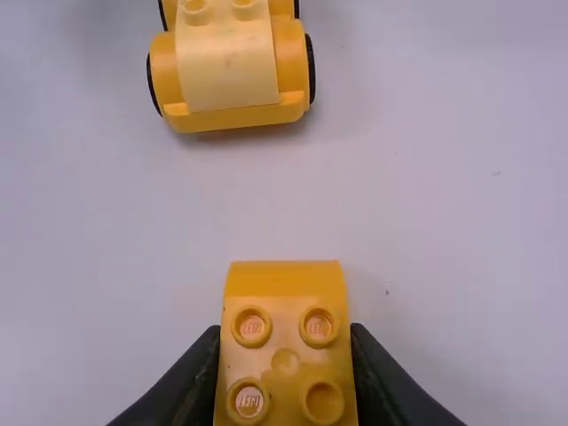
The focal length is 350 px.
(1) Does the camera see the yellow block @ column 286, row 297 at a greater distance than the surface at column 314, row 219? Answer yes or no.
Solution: No.
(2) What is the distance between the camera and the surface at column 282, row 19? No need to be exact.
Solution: About 13 cm.
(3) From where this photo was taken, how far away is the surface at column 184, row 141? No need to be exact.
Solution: About 14 cm.
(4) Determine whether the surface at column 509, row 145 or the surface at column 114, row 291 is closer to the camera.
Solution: The surface at column 114, row 291.
